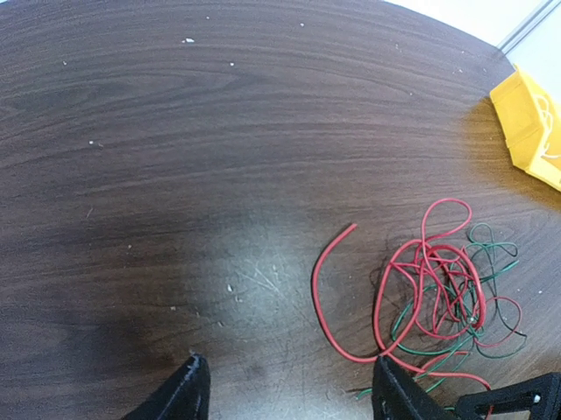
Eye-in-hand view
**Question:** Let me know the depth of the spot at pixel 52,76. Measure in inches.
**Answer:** 7.6 in.

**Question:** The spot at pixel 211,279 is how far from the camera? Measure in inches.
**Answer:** 7.2 in.

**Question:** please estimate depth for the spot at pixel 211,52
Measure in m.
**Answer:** 0.247 m.

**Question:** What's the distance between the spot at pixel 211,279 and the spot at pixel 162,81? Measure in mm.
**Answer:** 173 mm.

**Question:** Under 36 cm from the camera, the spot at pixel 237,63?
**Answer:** Yes.

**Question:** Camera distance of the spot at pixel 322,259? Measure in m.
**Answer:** 0.209 m.

